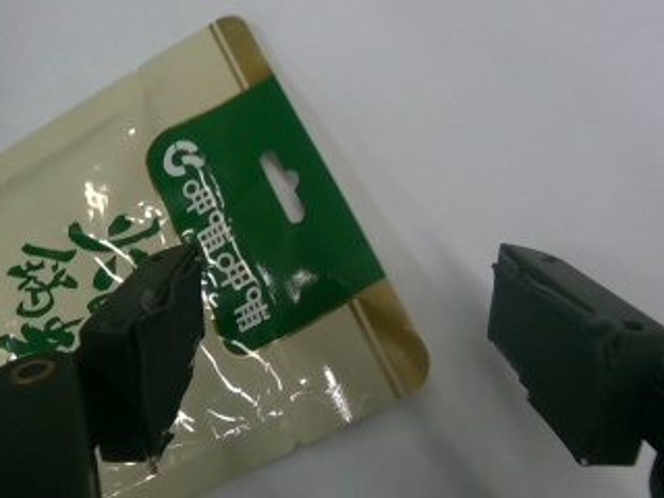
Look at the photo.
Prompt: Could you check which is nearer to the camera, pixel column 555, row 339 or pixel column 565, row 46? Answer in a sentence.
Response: Comparing pixel column 555, row 339 and pixel column 565, row 46, the smaller distance from the camera belongs to pixel column 555, row 339.

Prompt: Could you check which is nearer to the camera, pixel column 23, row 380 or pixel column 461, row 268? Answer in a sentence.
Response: Comparing pixel column 23, row 380 and pixel column 461, row 268, the smaller distance from the camera belongs to pixel column 23, row 380.

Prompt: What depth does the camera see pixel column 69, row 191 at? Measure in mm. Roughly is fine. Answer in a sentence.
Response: The estimated depth of pixel column 69, row 191 from the camera is 140 mm.

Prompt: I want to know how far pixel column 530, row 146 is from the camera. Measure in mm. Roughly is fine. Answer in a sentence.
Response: Pixel column 530, row 146 lies at roughly 131 mm from the camera.

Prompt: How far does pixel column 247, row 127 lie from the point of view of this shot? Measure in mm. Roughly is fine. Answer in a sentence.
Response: From the lens, pixel column 247, row 127 is about 134 mm away.

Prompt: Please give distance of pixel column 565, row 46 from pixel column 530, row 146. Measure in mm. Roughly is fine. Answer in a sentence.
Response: Pixel column 565, row 46 and pixel column 530, row 146 sit about 33 mm from each other.

